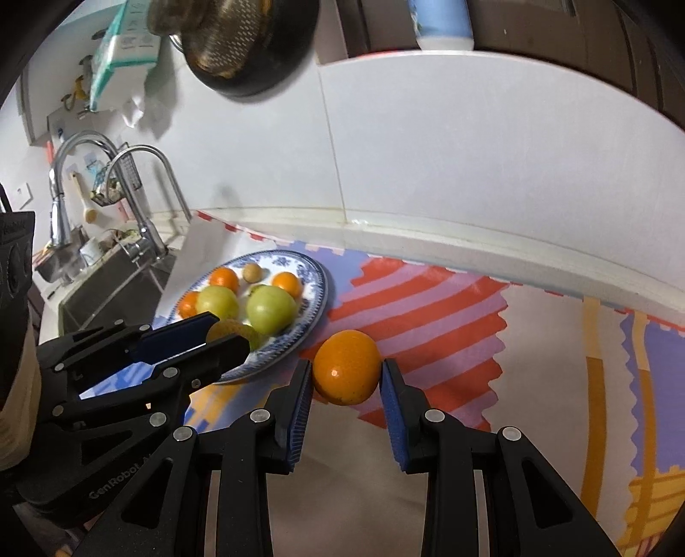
Input: How much is the distance from the chrome curved tap at (134, 202) to point (362, 262)?
A. 536 millimeters
B. 938 millimeters
Output: A
Input: How much is the distance from point (480, 115) to point (162, 115)?
A. 550 millimeters
B. 3702 millimeters
C. 1961 millimeters
D. 1039 millimeters
Output: A
Input: How much is the distance from point (276, 184) to point (395, 330)?
A. 262 millimeters
B. 151 millimeters
Output: A
Input: How much is the distance from point (380, 213) to point (168, 308)?
A. 689 millimeters
B. 243 millimeters
C. 344 millimeters
D. 487 millimeters
Output: C
Input: Is the chrome curved tap at (134, 202) out past 800 millimeters from the camera?
A. No
B. Yes
Output: A
Input: distance from camera to point (162, 115)?
A. 1434 millimeters
B. 694 millimeters
C. 336 millimeters
D. 163 millimeters
Output: C
Input: Am I right that point (276, 184) is closer to the camera than point (480, 115), or not?
A. Yes
B. No
Output: B
Input: Estimate the distance between the camera and point (362, 262).
A. 325 millimeters
B. 564 millimeters
Output: A
